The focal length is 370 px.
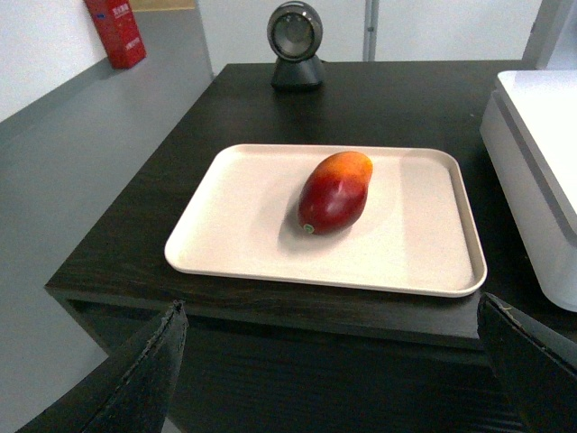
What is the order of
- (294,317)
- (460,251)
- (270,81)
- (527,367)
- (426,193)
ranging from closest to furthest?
1. (527,367)
2. (294,317)
3. (460,251)
4. (426,193)
5. (270,81)

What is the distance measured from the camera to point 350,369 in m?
0.343

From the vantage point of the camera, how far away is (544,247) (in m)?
0.288

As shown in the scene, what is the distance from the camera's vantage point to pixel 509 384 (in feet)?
0.293

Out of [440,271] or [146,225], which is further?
[146,225]

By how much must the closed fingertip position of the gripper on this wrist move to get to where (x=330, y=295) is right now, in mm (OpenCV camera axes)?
(21, 40, 224)

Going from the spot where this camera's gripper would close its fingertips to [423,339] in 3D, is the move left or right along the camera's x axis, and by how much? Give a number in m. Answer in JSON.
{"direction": "right", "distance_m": 0.093}

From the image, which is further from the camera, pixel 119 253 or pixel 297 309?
pixel 119 253

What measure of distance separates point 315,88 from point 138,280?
0.462 meters

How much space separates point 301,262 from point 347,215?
0.064 metres

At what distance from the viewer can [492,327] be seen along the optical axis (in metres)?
0.094

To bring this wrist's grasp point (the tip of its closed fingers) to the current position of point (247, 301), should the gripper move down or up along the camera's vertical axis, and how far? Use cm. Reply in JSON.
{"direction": "down", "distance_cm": 4.6}

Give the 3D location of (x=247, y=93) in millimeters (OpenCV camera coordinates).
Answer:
(-91, -241, 661)

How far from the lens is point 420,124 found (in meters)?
0.530

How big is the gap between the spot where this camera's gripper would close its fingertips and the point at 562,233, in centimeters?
25.0

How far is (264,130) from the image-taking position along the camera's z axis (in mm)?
555

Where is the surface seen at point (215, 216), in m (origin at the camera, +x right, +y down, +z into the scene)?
(-0.092, -0.009, 0.412)

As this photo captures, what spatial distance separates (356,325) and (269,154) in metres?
0.282

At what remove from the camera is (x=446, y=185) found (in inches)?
16.42

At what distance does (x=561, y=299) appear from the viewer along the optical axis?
27.5cm

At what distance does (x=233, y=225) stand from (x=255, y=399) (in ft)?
0.710

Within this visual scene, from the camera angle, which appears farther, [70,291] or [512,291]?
[70,291]

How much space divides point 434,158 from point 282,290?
0.872ft

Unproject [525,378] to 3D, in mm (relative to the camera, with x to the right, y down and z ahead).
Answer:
(53, 36, 83)

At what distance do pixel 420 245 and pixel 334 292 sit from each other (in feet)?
0.334

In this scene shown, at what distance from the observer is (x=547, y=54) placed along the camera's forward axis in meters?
0.490

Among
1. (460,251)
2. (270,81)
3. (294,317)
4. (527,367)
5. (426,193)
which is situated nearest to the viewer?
(527,367)
